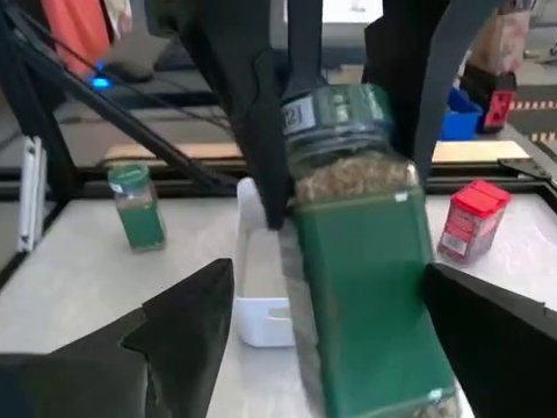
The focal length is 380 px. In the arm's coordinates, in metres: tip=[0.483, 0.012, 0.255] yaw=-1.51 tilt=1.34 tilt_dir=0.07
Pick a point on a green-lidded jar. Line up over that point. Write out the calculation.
Green-lidded jar: pixel (128, 178)
Spot straight below the gripper: (334, 275)
Gap right in the image ~ -0.213 m
Gap up in the image ~ 0.306 m
Image right, in the arm's axes = (cos(yaw), sin(yaw)) = (cos(-1.51), sin(-1.51)) = (0.061, -0.998)
Image up, in the arm's axes = (-sin(yaw), cos(yaw)) = (0.998, 0.061)
Move = gap right * image right + gap up * image up = -0.213 * (0.061, -0.998) + 0.306 * (0.998, 0.061) = (0.292, 0.231) m
Goal = tip + move = (0.483, 0.012) + (0.292, 0.231) = (0.775, 0.243) m
Length of the move = sqrt(0.292**2 + 0.231**2) = 0.372 m
Lined up before the move (within 0.02 m)? 0.372 >= 0.02, so no
